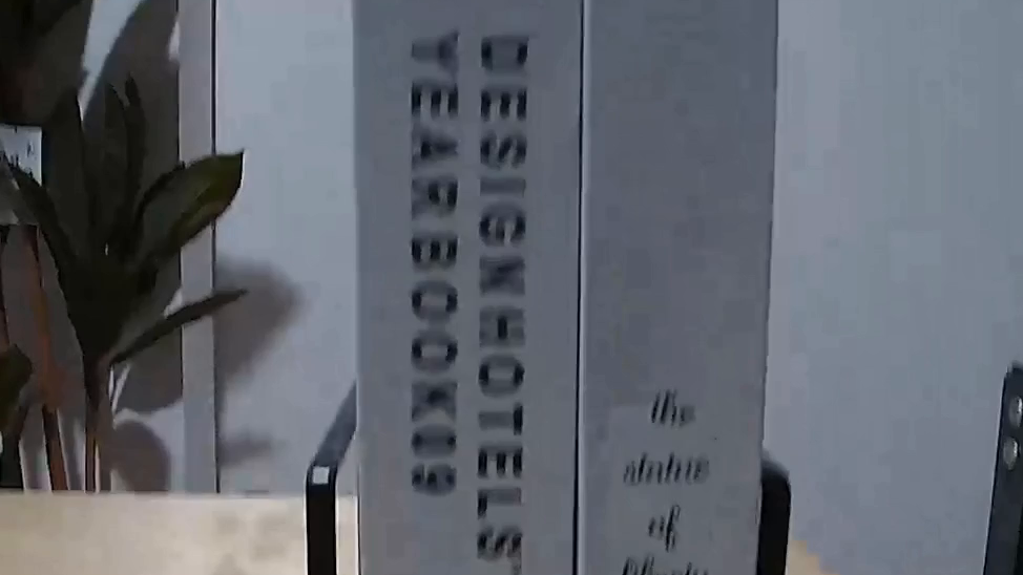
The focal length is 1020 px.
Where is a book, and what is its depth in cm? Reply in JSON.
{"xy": [462, 19], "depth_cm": 19.9}
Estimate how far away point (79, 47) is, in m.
1.430
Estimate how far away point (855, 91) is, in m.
1.457
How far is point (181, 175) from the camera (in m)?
1.397
